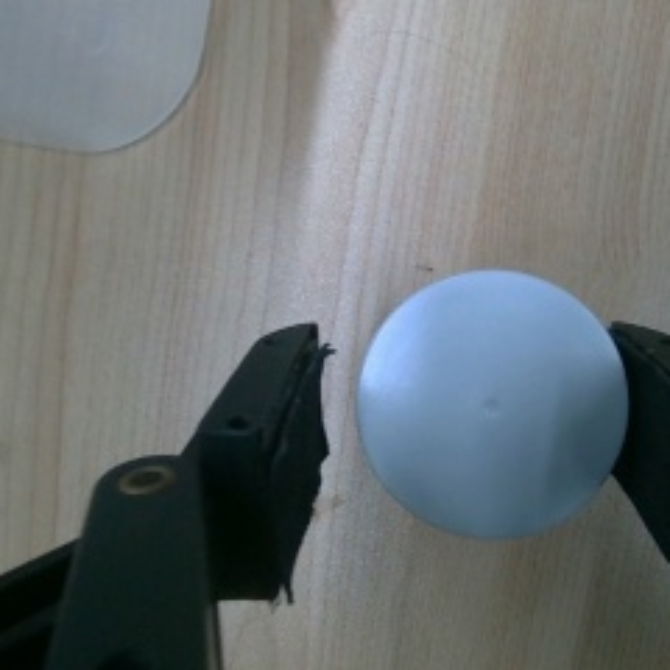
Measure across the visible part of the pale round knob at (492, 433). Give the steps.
Physical size ≈ 4.0 cm
Opposite edges: (492, 272), (492, 537)
Size in the image = 537 - 272 = 265 px
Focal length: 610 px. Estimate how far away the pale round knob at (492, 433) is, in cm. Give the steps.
Distance = focal length * physical size / size in the image = 610 * 4.0 / 265 = 9.2 cm
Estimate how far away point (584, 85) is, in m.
0.135
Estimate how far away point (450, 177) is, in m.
0.138
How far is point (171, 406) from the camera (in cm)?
14.6
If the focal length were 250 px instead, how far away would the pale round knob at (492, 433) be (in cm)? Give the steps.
Distance = focal length * physical size / size in the image = 250 * 4.0 / 265 = 3.8 cm
